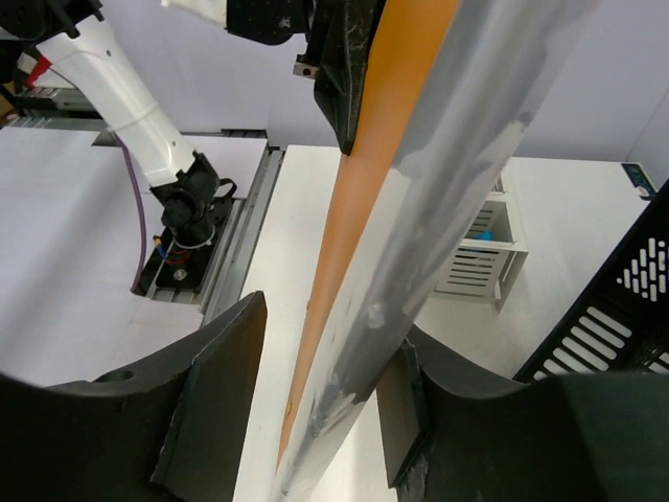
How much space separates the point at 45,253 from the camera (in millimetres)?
660

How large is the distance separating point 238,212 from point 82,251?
0.854ft

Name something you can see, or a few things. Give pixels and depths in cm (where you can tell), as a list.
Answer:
- white slotted organizer (482, 251): 49.4 cm
- orange folder (366, 209)
- mesh holder (617, 314)

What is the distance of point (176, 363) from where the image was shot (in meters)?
0.082

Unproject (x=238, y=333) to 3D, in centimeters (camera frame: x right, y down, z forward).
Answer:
(-2.5, 2.0, 10.7)

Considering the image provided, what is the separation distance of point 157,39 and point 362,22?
0.640m

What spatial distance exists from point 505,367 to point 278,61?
0.641m

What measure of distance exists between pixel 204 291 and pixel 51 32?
350 mm

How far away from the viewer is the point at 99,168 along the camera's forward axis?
811 millimetres

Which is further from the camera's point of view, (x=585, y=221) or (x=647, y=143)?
(x=647, y=143)

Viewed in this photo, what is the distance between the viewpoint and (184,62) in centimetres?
77.1

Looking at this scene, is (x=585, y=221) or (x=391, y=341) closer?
(x=391, y=341)

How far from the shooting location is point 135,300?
0.594 m

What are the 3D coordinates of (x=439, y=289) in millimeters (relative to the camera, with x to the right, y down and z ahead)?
(145, 44, 566)

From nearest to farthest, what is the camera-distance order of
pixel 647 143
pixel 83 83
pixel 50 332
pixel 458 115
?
pixel 458 115 → pixel 83 83 → pixel 50 332 → pixel 647 143

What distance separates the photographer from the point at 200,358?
0.086 m

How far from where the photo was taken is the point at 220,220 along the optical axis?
0.693m

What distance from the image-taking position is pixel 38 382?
512mm
